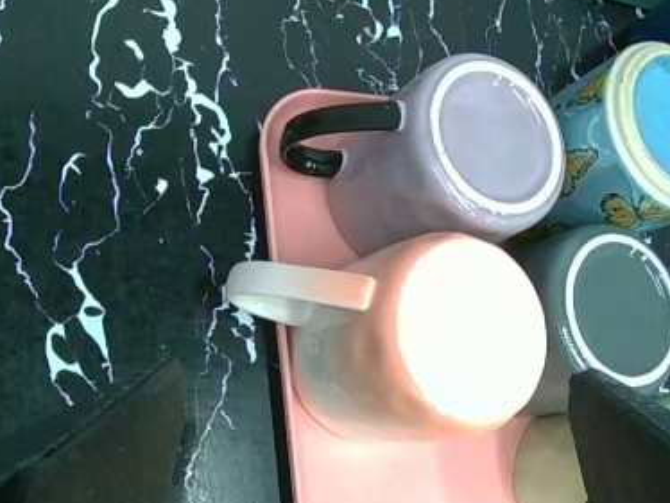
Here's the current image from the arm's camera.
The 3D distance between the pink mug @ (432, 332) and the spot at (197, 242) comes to 12.7 centimetres.
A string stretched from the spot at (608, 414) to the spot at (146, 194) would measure 25.1 centimetres.
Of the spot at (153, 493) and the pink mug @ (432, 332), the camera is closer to the spot at (153, 493).
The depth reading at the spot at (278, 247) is 34.0 centimetres.
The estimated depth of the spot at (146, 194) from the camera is 32.6 centimetres.
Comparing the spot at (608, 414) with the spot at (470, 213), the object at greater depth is the spot at (470, 213).
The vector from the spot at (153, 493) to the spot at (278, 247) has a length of 21.7 centimetres.
